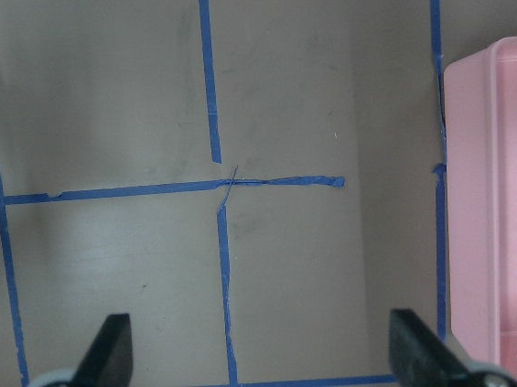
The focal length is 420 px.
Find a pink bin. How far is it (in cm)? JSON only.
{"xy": [481, 80], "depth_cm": 36.2}
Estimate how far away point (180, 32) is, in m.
0.445
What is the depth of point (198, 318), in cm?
48.2
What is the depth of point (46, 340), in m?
0.492
